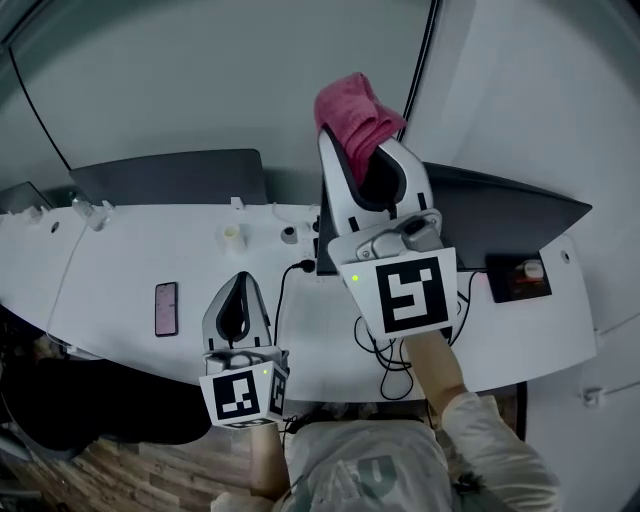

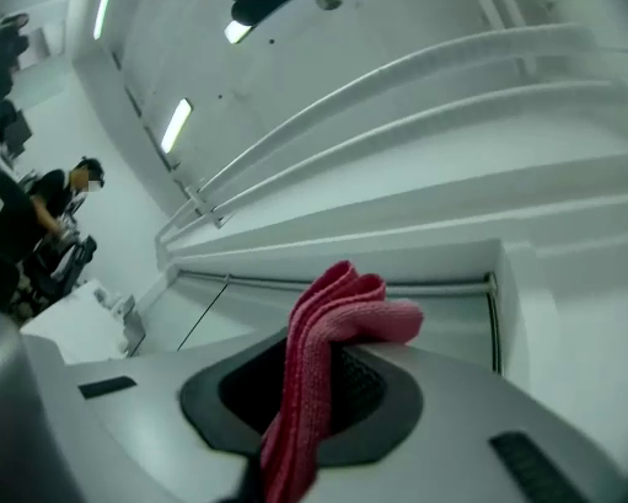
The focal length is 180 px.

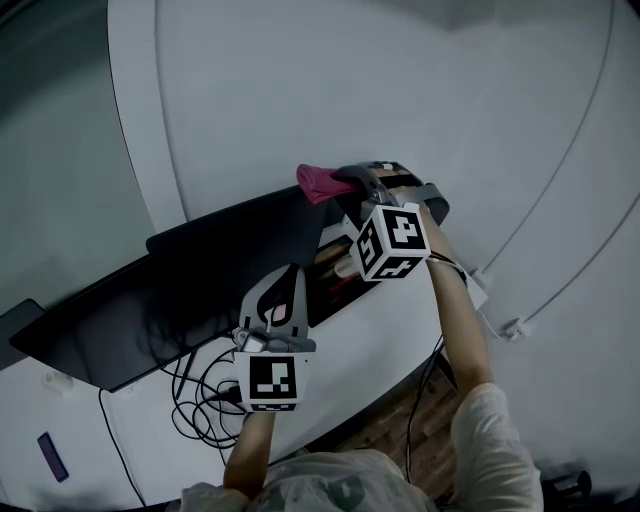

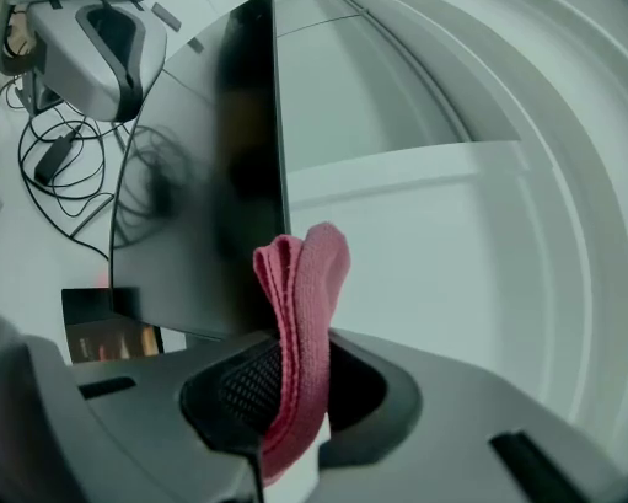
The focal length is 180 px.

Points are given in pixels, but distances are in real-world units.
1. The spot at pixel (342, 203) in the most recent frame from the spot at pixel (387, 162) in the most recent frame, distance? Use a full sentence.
The straight-line distance between the spot at pixel (342, 203) in the most recent frame and the spot at pixel (387, 162) in the most recent frame is 14.9 centimetres.
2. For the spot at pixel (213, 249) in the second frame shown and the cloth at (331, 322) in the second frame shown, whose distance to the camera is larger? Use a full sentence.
For the spot at pixel (213, 249) in the second frame shown versus the cloth at (331, 322) in the second frame shown, the deeper object is the spot at pixel (213, 249) in the second frame shown.
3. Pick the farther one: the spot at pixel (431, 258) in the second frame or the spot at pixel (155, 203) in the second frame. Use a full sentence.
Of the spot at pixel (431, 258) in the second frame and the spot at pixel (155, 203) in the second frame, the one with the larger depth is the spot at pixel (155, 203) in the second frame.
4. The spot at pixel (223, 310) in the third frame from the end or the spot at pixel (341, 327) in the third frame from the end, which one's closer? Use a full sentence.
From the camera's viewpoint, the closer of the spot at pixel (341, 327) in the third frame from the end and the spot at pixel (223, 310) in the third frame from the end is the spot at pixel (341, 327) in the third frame from the end.
